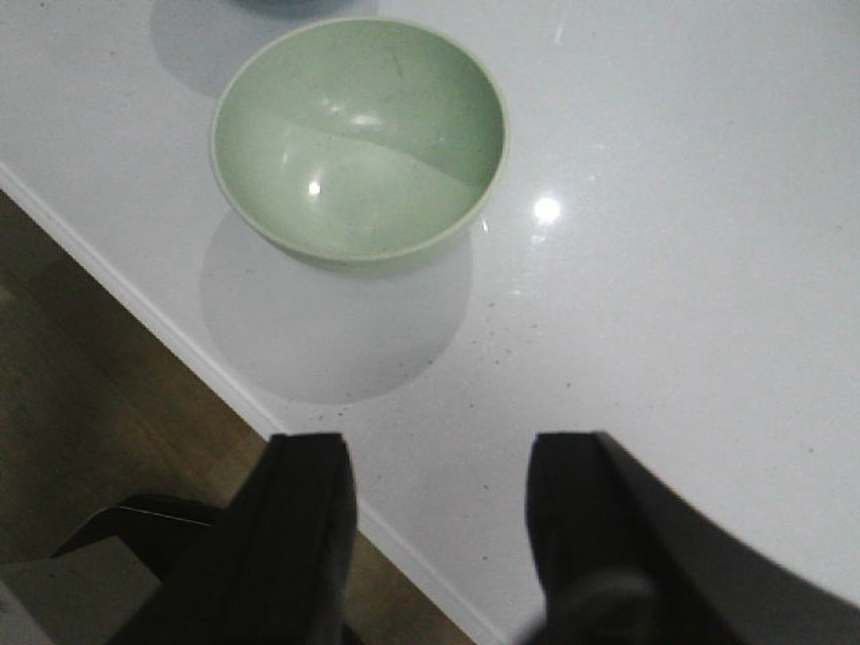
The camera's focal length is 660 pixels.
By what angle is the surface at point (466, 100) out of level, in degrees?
approx. 69 deg
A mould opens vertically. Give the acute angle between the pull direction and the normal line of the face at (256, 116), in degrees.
approx. 68 deg
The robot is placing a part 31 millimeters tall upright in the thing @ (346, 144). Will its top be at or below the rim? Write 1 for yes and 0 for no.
1
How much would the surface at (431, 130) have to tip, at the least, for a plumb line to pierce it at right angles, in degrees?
approx. 48 deg
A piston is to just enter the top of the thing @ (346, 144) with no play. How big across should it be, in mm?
approx. 123 millimeters
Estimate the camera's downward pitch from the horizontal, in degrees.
approx. 66 deg
